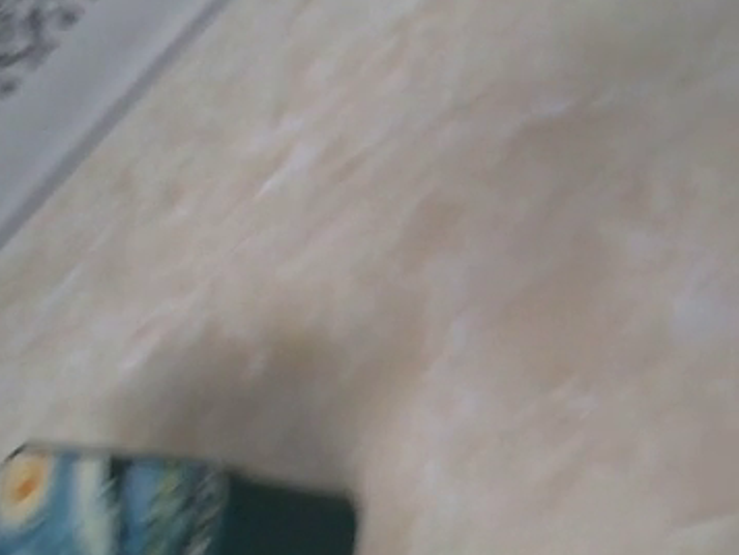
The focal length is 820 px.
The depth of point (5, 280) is 546mm.
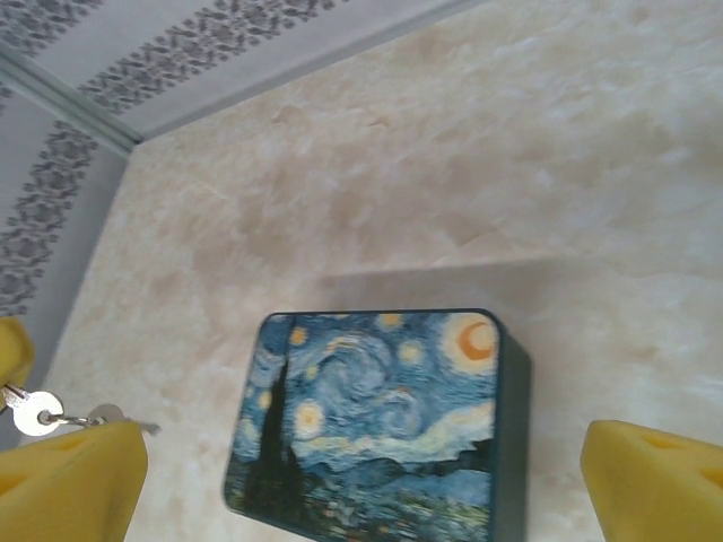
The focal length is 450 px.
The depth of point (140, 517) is 416mm.
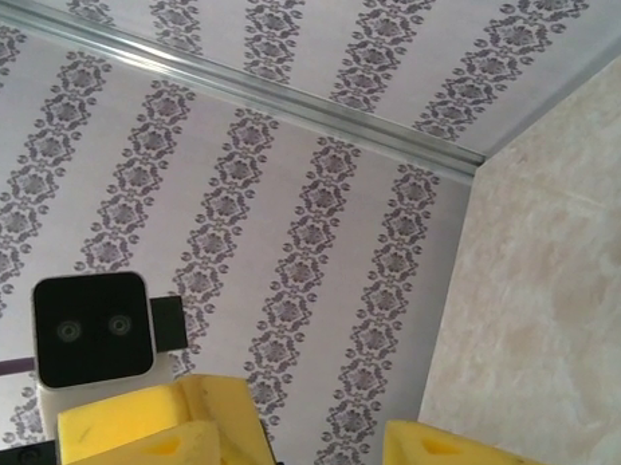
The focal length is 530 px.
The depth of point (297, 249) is 782mm.
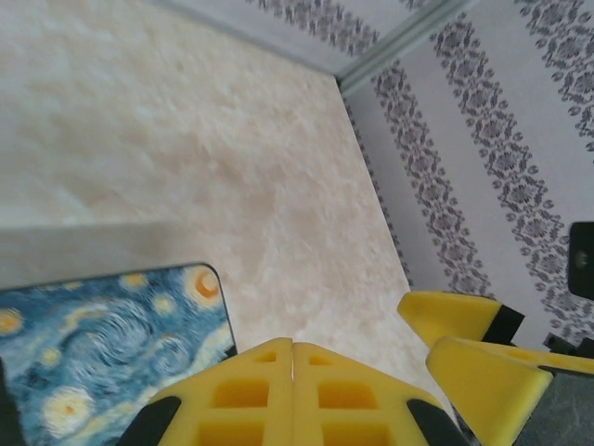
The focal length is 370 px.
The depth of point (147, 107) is 383mm.
